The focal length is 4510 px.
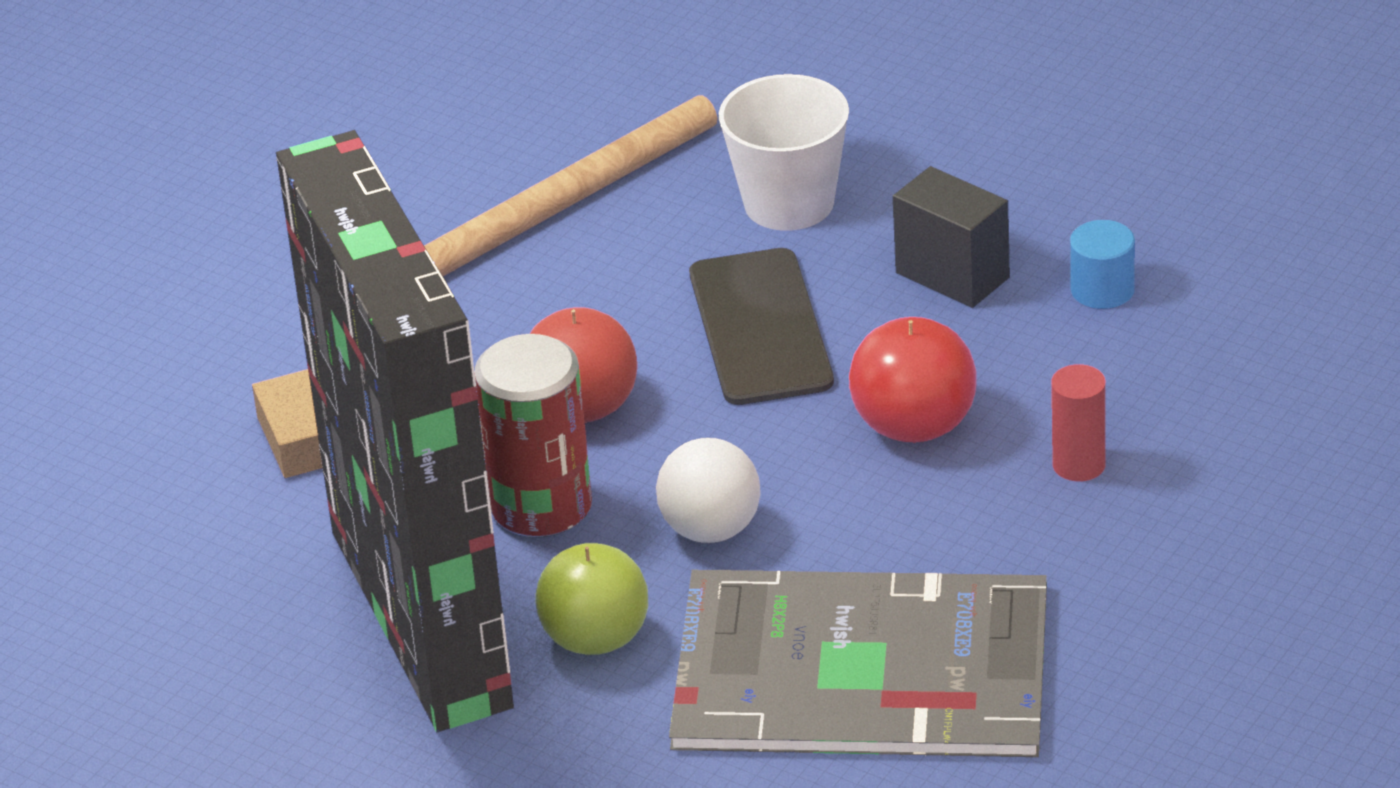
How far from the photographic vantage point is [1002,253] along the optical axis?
3067 millimetres

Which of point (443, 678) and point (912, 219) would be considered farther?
point (912, 219)

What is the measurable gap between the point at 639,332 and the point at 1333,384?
46.9cm

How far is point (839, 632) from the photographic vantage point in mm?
2807

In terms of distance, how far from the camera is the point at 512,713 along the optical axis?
2.78m

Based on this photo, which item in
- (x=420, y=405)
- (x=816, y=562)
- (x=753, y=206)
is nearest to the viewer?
(x=420, y=405)

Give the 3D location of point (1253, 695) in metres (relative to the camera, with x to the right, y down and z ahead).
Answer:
(0.338, 0.184, 2.757)

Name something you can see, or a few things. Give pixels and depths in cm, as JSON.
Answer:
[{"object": "box", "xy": [951, 236], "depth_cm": 303.8}, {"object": "book", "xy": [861, 663], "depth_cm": 278.4}]

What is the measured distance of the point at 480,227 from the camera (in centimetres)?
312.9

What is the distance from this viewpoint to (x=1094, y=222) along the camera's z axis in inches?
120.38

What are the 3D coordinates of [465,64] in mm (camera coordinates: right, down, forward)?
(-173, -243, 3323)

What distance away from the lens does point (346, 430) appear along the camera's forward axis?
277.0cm

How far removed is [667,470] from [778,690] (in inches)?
7.07

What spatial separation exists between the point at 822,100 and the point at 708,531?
1.364 ft

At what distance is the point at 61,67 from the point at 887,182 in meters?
0.64

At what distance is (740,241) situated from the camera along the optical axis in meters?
3.14

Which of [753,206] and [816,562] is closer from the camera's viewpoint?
[816,562]

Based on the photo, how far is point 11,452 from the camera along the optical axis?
3.01 m
